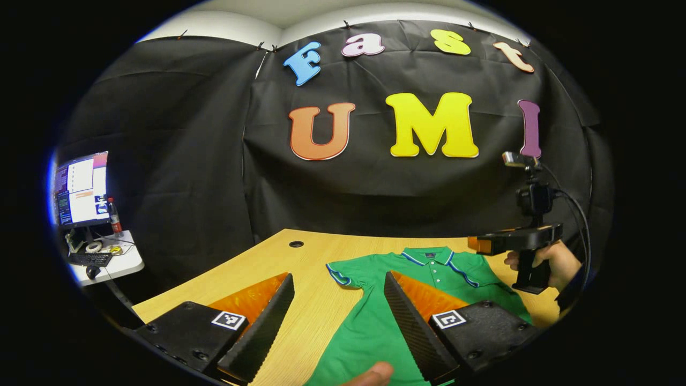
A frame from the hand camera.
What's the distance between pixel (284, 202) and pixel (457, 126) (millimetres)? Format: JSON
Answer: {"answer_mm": 810}
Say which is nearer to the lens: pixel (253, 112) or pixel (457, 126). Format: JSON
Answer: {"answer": "pixel (457, 126)"}
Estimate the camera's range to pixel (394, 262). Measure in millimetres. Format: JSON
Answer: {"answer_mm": 430}
